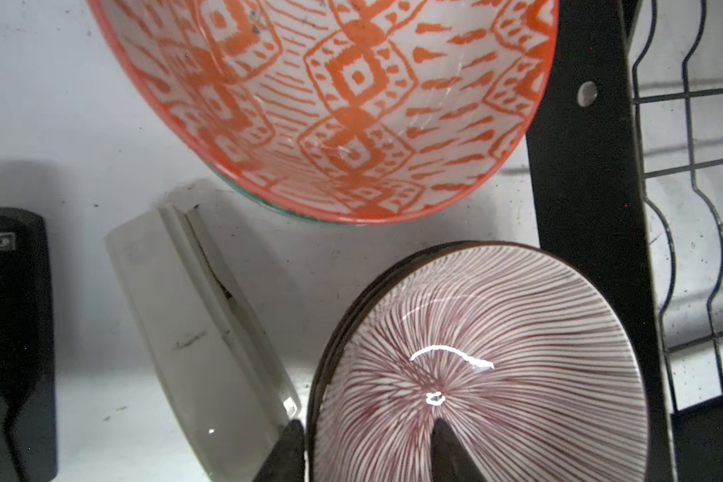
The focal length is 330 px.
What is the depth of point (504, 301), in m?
0.124
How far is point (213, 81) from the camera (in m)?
0.097
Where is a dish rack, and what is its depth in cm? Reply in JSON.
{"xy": [687, 187], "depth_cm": 19.0}
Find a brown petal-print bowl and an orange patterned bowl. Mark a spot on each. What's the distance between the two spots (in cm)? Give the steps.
Brown petal-print bowl: at (480, 339), depth: about 13.3 cm
Orange patterned bowl: at (349, 80), depth: about 12.5 cm
Difference in the image plane: about 10.7 cm
Depth difference = 13.3 - 12.5 = 0.8 cm
Straight-line distance = sqrt(difference in the image plane^2 + depth difference^2) = sqrt(10.7^2 + 0.8^2) = 10.7 cm
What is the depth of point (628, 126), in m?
0.114
